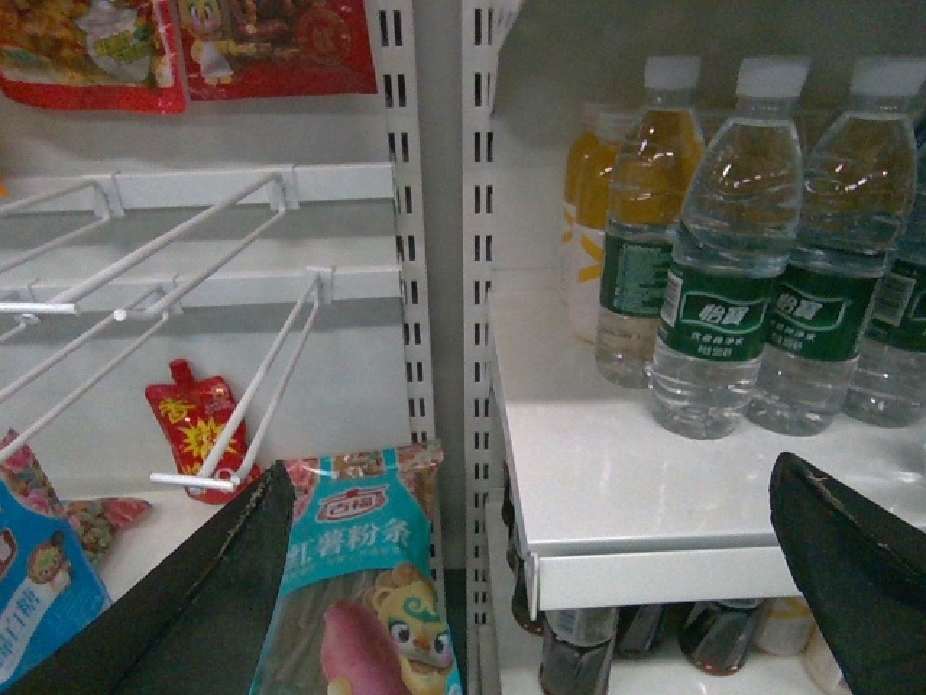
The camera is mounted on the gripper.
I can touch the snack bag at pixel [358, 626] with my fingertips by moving 4.1 inches to the left, 14.2 inches down and 9.0 inches forward.
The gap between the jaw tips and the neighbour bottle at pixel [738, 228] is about 10.8 inches.
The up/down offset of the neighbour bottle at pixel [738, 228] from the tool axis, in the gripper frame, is 1.1 inches down.
